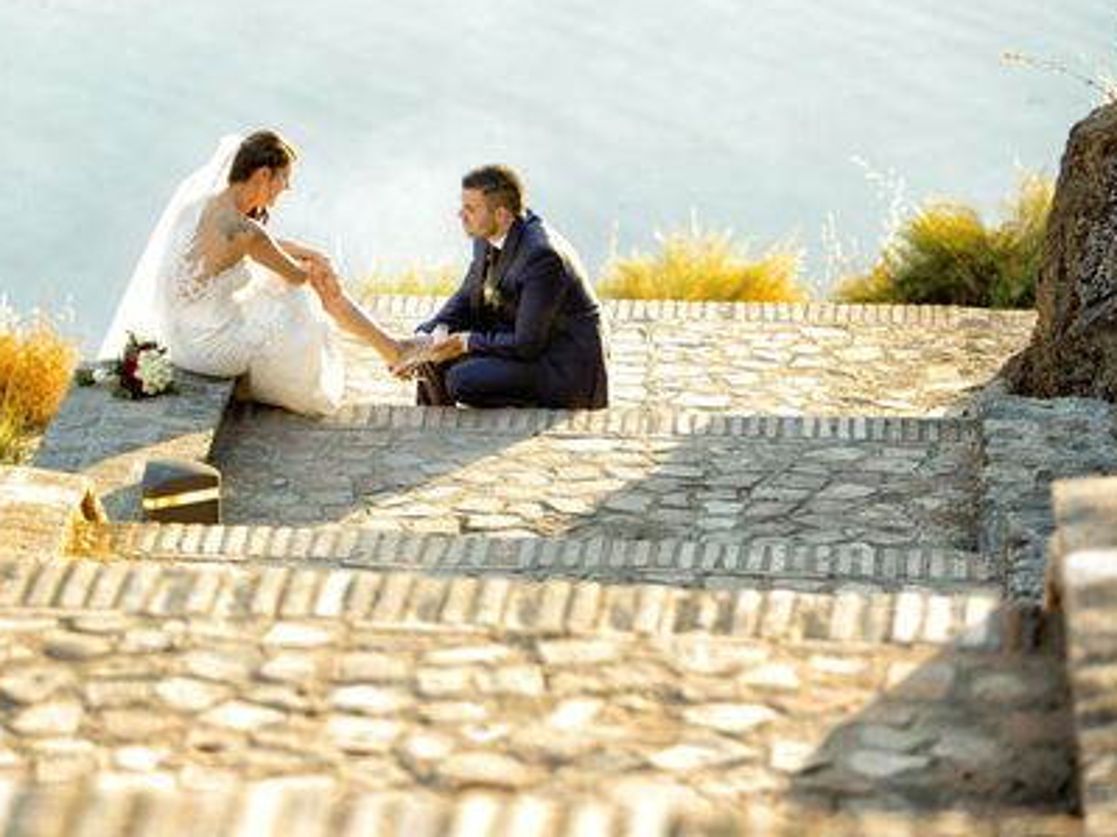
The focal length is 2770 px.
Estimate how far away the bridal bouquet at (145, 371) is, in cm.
1168.8
